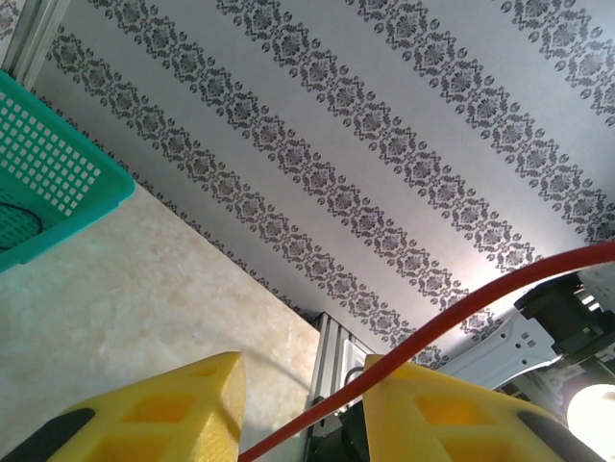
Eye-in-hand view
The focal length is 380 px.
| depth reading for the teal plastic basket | 476 mm |
